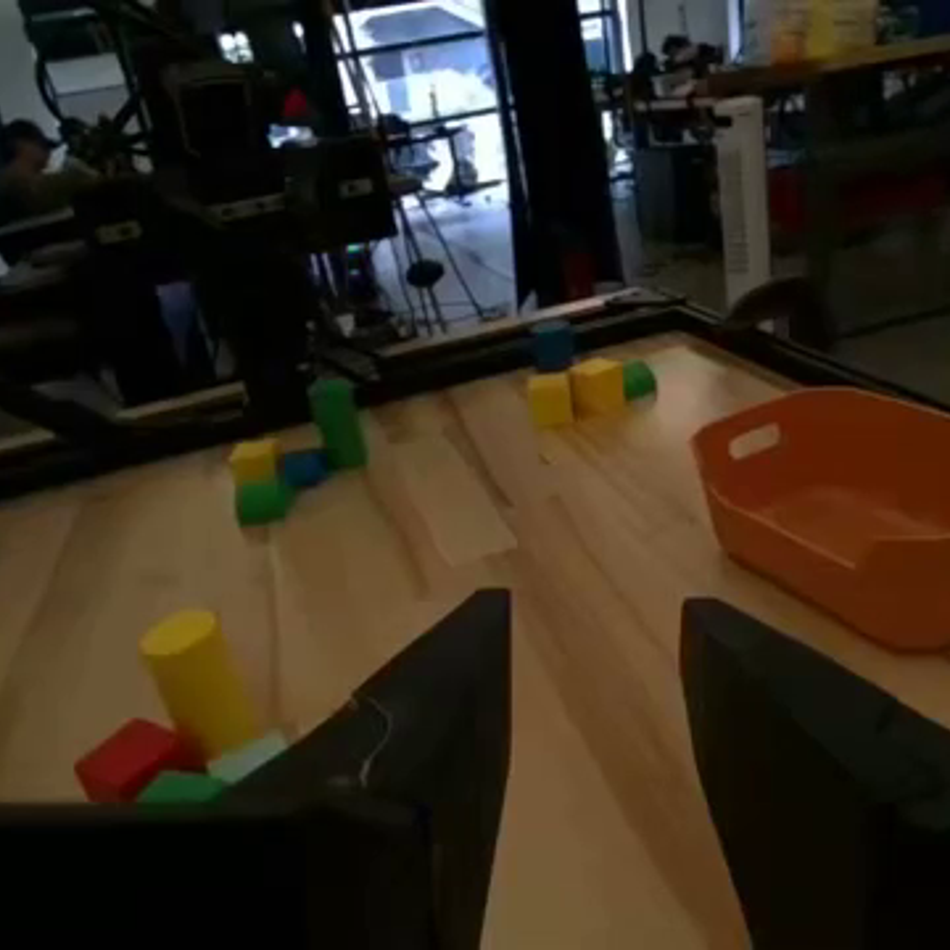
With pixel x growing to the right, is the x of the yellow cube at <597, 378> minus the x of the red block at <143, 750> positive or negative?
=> positive
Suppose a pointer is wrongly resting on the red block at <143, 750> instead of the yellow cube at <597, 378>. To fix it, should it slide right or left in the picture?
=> right
